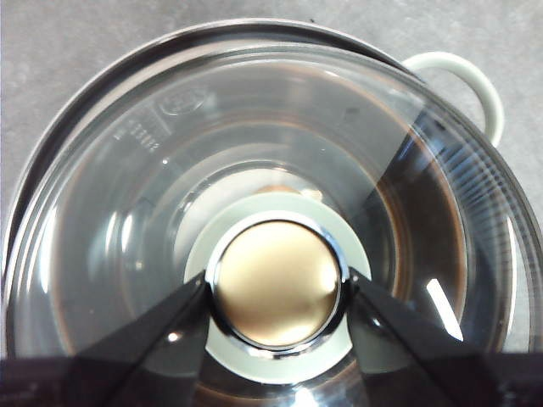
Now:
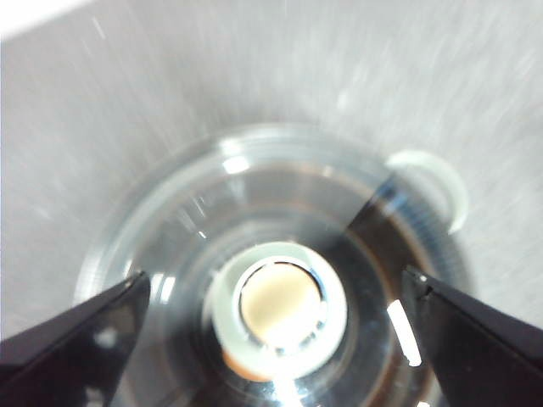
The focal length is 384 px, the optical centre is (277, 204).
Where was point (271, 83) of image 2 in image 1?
out of view
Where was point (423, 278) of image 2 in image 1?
on the gripper
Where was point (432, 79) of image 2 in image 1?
out of view
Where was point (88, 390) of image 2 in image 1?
on the gripper
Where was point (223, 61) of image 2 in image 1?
out of view
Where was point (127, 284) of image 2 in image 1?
on the gripper
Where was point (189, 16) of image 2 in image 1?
out of view
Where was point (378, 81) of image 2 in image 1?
out of view
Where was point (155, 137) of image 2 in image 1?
[110, 38]
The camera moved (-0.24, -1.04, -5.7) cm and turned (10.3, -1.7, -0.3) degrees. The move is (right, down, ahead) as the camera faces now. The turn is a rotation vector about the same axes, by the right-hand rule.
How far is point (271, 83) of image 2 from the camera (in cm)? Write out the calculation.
Same point in image 1: out of view, so can't triangulate
Depth ~ 44.6 cm
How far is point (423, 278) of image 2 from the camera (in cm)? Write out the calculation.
Same point in image 1: it moves with the camera, so can't triangulate
Depth ~ 12.0 cm
